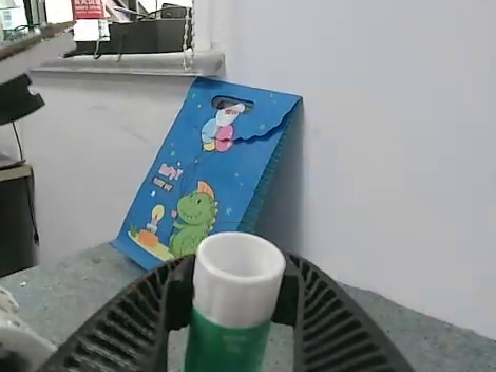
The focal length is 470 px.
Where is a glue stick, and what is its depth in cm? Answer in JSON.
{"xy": [230, 326], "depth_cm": 11.2}
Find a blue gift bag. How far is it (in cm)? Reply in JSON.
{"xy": [212, 184], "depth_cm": 58.5}
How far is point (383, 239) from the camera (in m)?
0.526
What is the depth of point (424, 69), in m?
0.458
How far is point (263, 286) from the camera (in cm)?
11.0
